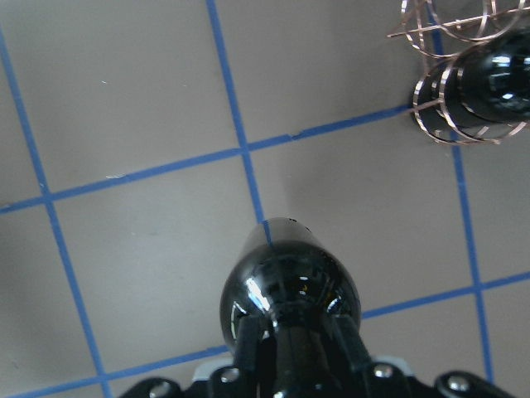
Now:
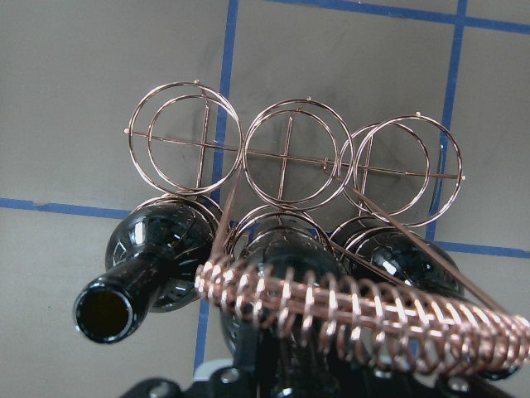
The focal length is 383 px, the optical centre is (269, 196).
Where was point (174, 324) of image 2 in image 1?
[436, 201]
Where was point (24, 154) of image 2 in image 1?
[268, 95]
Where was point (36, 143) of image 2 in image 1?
[275, 82]
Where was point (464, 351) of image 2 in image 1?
out of view
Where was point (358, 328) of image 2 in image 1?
out of view
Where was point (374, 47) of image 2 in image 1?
out of view
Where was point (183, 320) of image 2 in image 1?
[443, 194]
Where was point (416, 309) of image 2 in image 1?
out of view
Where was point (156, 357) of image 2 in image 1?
[429, 236]
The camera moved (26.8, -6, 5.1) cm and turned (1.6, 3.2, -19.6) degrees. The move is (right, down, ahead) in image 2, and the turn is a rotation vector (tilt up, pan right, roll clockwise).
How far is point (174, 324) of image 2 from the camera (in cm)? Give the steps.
Same point in image 1: (436, 201)
Lens distortion: small
Without the rotation = (436, 201) rotated by (-1.6, -3.2, 19.6) degrees = (399, 262)
Parallax in x = 399 - 174 = 225 px
Pixels from centre = 399 - 269 = 130 px
Depth = (focal length × move right - pixels from centre × move ahead) / parallax = (383 × 26.8 - 130 × 5.1) / 225 = (10264.4 - 663) / 225 = 9601.4 / 225 = 42.7 cm
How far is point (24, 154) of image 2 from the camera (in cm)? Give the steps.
Same point in image 1: (268, 95)
Lens distortion: small
Without the rotation = (268, 95) rotated by (-1.6, -3.2, 19.6) degrees = (279, 108)
Parallax in x = 279 - 24 = 255 px
Pixels from centre = 279 - 269 = 10 px
Depth = (focal length × move right - pixels from centre × move ahead) / parallax = (383 × 26.8 - 10 × 5.1) / 255 = (10264.4 - 51) / 255 = 10213.4 / 255 = 40.1 cm
